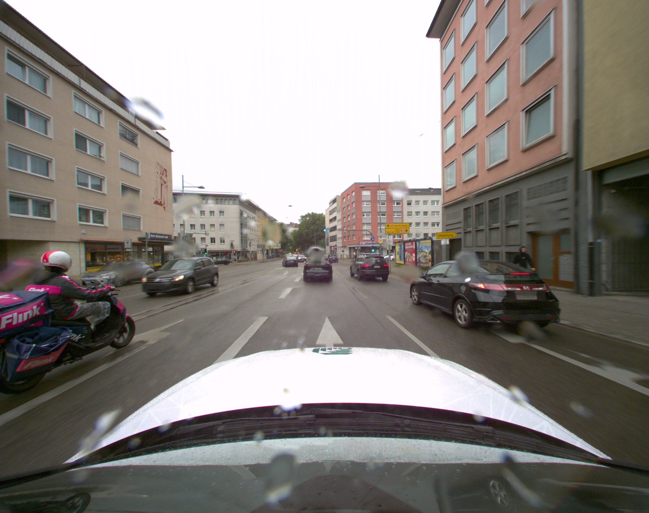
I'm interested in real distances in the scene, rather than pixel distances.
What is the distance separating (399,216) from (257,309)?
5885cm

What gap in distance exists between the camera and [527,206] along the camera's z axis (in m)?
10.6

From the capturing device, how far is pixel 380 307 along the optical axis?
7.58 metres

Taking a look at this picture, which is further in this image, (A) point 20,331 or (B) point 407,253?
(B) point 407,253

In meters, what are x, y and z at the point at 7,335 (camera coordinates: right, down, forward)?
(-3.49, 0.86, 2.63)

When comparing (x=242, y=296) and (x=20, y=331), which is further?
(x=242, y=296)

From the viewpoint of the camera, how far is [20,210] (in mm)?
15461

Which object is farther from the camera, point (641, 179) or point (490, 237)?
point (490, 237)

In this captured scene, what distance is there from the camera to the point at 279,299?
887 cm

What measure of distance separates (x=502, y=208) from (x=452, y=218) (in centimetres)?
513

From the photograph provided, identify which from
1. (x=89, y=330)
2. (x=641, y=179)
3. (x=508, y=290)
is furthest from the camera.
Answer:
(x=641, y=179)

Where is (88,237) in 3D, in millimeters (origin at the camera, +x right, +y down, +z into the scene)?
(-19130, -1352, 19330)

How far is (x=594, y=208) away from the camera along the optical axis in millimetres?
7947

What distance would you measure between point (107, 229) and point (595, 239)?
3082 cm

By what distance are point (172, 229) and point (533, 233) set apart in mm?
34811

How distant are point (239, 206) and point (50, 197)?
4013 cm

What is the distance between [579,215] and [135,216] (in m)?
32.6

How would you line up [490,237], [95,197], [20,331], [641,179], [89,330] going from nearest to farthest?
[20,331] → [89,330] → [641,179] → [490,237] → [95,197]

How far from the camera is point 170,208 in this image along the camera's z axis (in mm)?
30025

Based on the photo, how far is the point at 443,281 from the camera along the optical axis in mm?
6144

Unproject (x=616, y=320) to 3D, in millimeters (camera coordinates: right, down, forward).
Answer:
(6395, 1429, 5402)

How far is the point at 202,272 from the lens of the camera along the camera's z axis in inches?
464

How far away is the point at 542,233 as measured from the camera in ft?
33.6
